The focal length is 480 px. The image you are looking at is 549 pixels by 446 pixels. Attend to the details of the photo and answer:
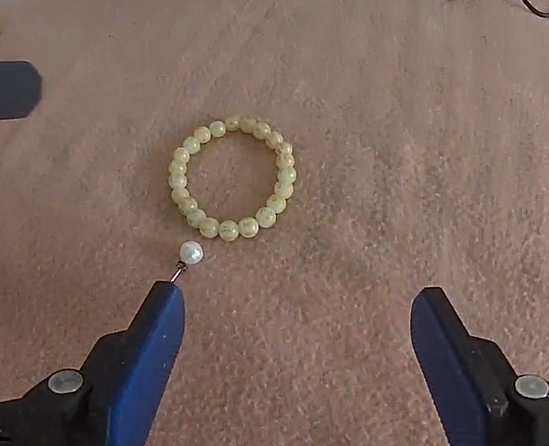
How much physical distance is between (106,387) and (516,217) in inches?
6.62

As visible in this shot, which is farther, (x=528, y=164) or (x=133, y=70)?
(x=133, y=70)

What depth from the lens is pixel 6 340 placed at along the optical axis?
16.0 centimetres

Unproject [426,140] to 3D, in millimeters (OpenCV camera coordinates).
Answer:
(69, -37, 208)

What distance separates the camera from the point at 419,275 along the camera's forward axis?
169 mm

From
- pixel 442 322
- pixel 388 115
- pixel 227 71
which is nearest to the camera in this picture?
pixel 442 322

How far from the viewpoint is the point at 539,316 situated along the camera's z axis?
0.15 meters

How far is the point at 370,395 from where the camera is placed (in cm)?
14.6

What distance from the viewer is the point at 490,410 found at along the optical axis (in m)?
0.07

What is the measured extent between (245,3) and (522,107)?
18.3 cm

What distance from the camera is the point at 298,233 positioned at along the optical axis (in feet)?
0.60

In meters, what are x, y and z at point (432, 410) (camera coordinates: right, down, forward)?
(0.050, 0.063, 0.141)

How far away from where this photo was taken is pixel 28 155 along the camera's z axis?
0.702 ft

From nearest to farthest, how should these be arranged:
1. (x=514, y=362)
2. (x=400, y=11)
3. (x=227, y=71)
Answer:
1. (x=514, y=362)
2. (x=227, y=71)
3. (x=400, y=11)

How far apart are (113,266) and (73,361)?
4.1 cm

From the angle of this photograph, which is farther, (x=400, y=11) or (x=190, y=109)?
(x=400, y=11)

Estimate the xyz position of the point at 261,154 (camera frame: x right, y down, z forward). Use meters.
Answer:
(-0.006, -0.030, 0.207)

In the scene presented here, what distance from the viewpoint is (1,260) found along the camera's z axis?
0.18m

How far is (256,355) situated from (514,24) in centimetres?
26.2

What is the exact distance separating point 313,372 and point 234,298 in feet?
0.13

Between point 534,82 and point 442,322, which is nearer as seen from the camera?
point 442,322

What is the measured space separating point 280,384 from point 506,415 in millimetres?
89

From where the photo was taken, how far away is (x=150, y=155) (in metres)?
0.21
